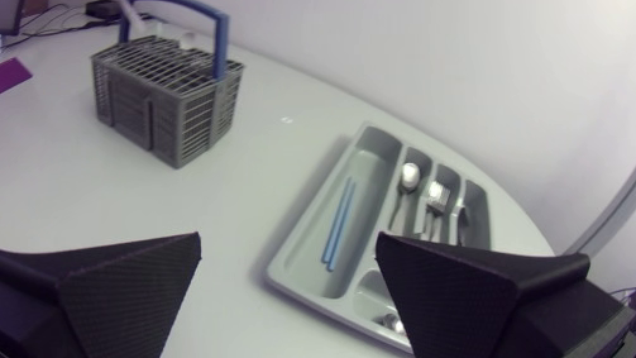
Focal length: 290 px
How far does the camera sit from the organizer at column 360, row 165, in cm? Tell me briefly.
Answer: Its depth is about 51.5 centimeters.
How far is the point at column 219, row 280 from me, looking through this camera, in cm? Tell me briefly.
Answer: About 27.9 centimeters.
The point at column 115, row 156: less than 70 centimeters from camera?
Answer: yes
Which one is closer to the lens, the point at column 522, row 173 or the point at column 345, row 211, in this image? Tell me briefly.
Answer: The point at column 345, row 211.
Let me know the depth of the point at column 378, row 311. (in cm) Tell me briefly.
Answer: 30.6 centimeters.
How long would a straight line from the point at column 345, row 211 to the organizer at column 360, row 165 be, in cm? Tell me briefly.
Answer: I get 13.3 centimeters.
